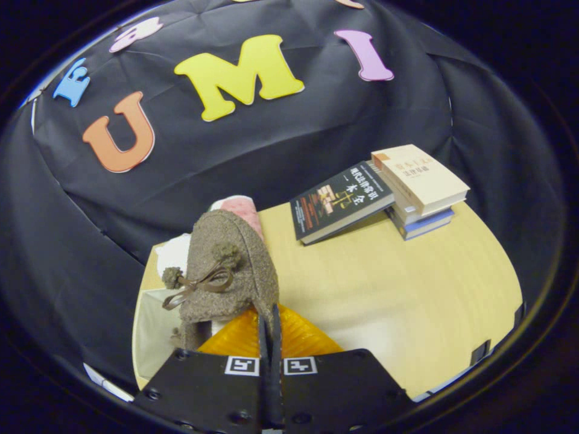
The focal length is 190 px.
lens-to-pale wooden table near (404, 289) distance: 33.6 cm.
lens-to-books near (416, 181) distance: 39.6 cm.
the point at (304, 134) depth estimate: 60.4 cm.
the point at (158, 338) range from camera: 27.1 cm.
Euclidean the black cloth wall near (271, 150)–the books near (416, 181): 46.7 cm.
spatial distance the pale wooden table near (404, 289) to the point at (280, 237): 37.0 cm.
